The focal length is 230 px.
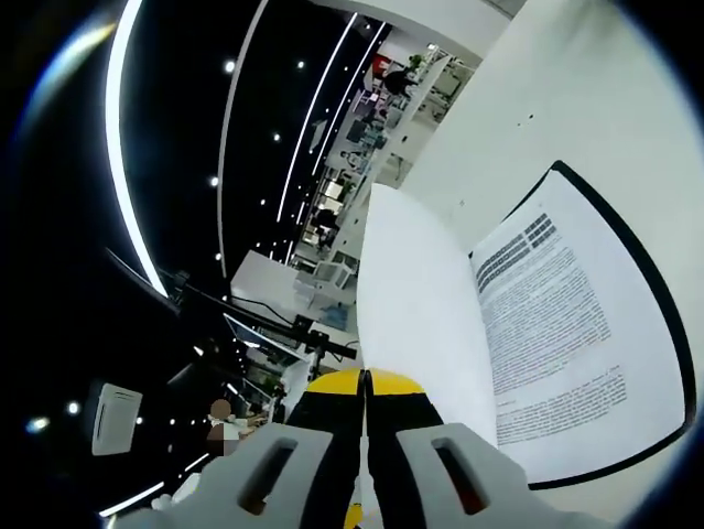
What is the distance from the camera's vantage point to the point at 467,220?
1.211 ft

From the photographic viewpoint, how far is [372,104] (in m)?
4.05

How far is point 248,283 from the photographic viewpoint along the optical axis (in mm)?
4404

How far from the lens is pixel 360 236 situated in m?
2.77

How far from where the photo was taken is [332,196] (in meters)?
5.95

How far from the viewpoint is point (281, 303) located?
172.11 inches

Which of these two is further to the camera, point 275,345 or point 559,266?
point 275,345

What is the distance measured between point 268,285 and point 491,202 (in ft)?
15.16

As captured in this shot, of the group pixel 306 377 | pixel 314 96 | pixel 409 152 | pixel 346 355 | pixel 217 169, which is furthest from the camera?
pixel 314 96

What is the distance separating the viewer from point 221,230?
339.0cm

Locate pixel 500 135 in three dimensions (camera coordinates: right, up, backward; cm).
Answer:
(28.5, 25.5, -33.1)

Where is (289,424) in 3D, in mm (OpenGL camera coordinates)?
(-21, -52, -61)

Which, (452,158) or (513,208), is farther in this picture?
(452,158)

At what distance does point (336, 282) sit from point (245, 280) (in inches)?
87.06

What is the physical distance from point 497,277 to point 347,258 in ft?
10.16

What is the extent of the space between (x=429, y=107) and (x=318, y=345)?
4.48 m

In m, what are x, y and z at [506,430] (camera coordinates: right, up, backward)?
(0.134, -0.146, -0.131)

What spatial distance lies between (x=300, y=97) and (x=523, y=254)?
4937 mm

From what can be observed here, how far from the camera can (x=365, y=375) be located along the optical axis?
0.10m

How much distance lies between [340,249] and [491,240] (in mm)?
2839

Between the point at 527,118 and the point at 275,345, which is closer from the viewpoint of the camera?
the point at 527,118

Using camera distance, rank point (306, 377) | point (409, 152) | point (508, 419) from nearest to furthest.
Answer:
1. point (508, 419)
2. point (306, 377)
3. point (409, 152)

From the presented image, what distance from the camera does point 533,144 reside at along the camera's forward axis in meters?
0.23
